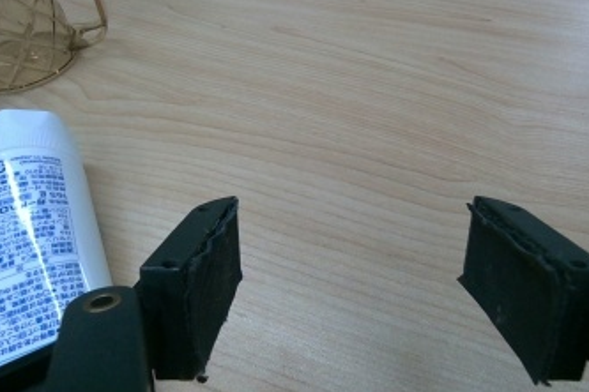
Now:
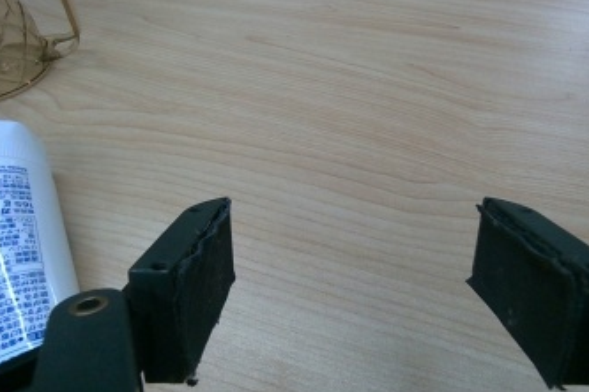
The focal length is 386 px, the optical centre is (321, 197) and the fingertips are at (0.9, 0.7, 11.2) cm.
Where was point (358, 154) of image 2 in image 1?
[387, 150]
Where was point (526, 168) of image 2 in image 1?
[562, 168]
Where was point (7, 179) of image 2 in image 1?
[43, 169]
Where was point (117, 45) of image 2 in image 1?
[144, 34]
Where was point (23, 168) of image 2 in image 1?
[57, 159]
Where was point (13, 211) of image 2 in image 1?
[48, 201]
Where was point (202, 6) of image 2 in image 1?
out of view
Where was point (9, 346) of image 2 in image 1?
[47, 337]
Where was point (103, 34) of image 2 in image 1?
[130, 23]
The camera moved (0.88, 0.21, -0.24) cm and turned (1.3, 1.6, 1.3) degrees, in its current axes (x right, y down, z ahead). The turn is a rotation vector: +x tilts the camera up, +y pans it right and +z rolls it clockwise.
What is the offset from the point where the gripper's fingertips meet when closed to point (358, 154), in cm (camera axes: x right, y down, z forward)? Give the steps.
Match in image 1: (387, 150)
Lens distortion: small
Without the rotation = (387, 150) rotated by (-1.3, -1.6, -1.3) degrees = (375, 158)
Shift in x = 375 - 358 = 17 px
Pixels from centre = 375 - 321 = 54 px
Depth = (focal length · move right - pixels from centre · move ahead) / shift = (386 · 0.88 - 54 · (-0.24)) / 17 = (339.68 - (-12.96)) / 17 = 352.64 / 17 = 20.7 cm
Right of the camera = (x - centre x) · depth / focal length = (358 - 321) · 20.7 / 386 = 2.0 cm
Down from the camera = (y - centre y) · depth / focal length = (154 - 197) · 20.7 / 386 = -2.3 cm
From the fingertips = (right, down, depth) - fingertips = (2.0, -2.3, 20.7) - (0.9, 0.7, 11.2) = (1.1, -3.0, 9.5) cm
Between the fingers? no
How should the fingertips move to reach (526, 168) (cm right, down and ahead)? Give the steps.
Match in image 1: (562, 168)
Lens distortion: small
Without the rotation = (562, 168) rotated by (-1.3, -1.6, -1.3) degrees = (546, 172)
Shift in x = 546 - 526 = 20 px
Pixels from centre = 546 - 321 = 225 px
Depth = (focal length · move right - pixels from centre · move ahead) / shift = (386 · 0.88 - 225 · (-0.24)) / 20 = (339.68 - (-54)) / 20 = 393.68 / 20 = 19.7 cm
Right of the camera = (x - centre x) · depth / focal length = (526 - 321) · 19.7 / 386 = 10.5 cm
Down from the camera = (y - centre y) · depth / focal length = (168 - 197) · 19.7 / 386 = -1.5 cm
From the fingertips = (right, down, depth) - fingertips = (10.5, -1.5, 19.7) - (0.9, 0.7, 11.2) = (9.6, -2.2, 8.5) cm
Between the fingers? no
